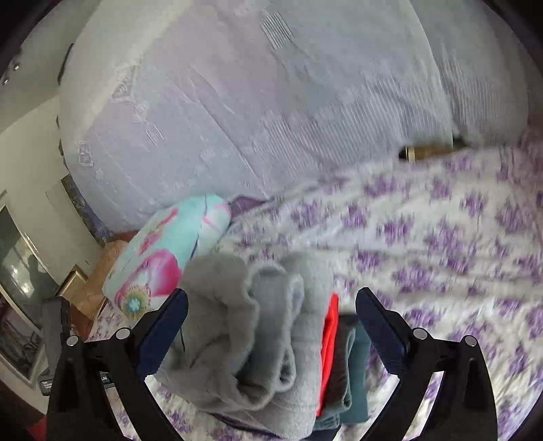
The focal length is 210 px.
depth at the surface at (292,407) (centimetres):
11.7
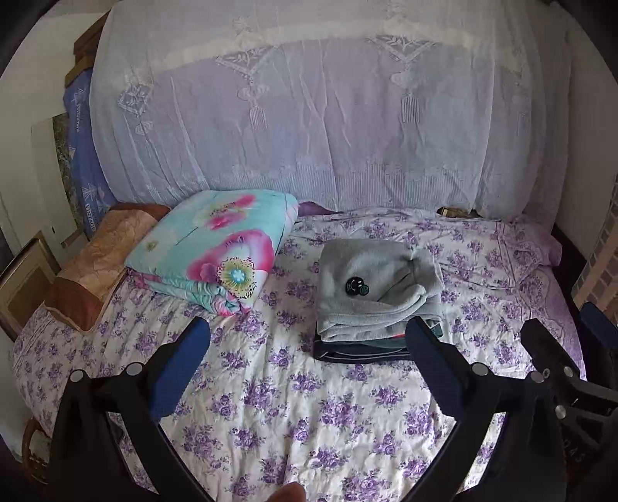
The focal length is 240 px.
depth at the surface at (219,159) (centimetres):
73.1
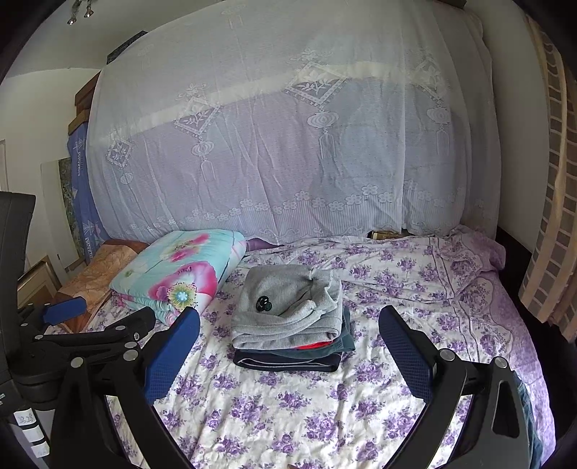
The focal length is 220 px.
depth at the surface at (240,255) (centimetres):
83.9
